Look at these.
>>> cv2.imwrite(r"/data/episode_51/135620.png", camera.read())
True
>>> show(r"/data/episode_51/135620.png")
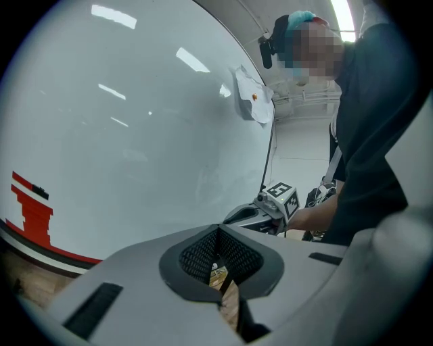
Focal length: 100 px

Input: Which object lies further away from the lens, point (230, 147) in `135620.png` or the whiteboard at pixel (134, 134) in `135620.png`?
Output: point (230, 147) in `135620.png`
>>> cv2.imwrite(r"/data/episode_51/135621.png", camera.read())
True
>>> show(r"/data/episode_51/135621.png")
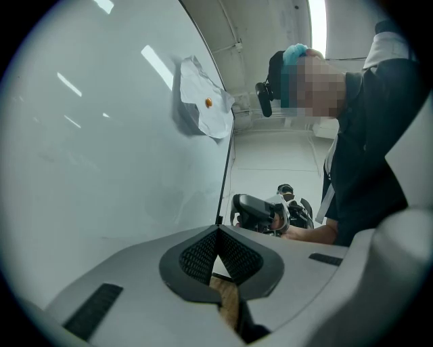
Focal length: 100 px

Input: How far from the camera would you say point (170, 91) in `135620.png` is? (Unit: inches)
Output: 6.2
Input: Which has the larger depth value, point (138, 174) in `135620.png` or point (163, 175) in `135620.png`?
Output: point (163, 175) in `135620.png`
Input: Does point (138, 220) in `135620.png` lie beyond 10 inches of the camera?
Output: No.
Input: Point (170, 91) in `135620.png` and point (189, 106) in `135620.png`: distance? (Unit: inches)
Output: 2.0
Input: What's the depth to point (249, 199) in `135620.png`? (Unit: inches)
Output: 16.5
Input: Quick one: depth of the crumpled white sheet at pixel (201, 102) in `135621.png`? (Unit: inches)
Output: 10.0
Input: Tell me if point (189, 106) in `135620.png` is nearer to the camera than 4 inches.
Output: No.
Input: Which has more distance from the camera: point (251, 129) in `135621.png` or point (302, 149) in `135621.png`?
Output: point (251, 129) in `135621.png`
